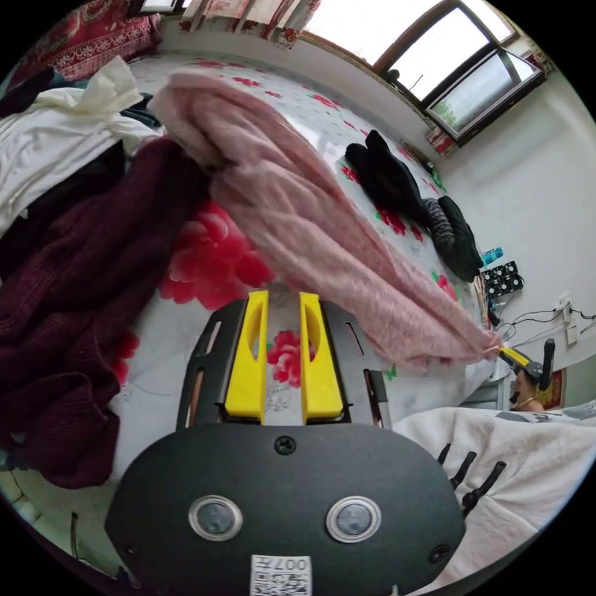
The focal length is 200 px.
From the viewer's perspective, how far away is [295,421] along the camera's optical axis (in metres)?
0.234

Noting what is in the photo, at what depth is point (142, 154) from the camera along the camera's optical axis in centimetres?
15.5

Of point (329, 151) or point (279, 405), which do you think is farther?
point (329, 151)

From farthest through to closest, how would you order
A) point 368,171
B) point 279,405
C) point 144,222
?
1. point 368,171
2. point 279,405
3. point 144,222

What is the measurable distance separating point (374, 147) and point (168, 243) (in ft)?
2.163

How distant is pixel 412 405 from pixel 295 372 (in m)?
0.299

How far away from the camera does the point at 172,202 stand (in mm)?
201

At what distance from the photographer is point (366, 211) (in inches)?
19.53

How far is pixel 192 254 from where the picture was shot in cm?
24.5

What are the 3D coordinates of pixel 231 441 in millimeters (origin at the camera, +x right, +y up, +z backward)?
(-19, -42, -46)

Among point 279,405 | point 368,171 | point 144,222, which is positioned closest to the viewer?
point 144,222

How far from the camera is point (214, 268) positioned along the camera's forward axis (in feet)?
0.836

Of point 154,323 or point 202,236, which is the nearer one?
point 154,323

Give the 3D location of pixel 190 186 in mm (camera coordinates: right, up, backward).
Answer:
(-154, 161, -227)

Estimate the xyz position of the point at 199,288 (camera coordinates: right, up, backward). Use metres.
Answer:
(-0.130, 0.012, -0.237)

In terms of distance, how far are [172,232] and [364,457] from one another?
0.867 feet

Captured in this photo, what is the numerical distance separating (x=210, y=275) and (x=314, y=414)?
0.775 feet

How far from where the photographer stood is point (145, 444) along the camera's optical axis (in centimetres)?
14.4

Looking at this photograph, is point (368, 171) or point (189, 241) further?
point (368, 171)

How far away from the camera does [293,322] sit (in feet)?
0.924

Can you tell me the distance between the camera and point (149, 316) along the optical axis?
19.8cm

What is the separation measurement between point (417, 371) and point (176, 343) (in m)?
0.474

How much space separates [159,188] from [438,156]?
7.715ft
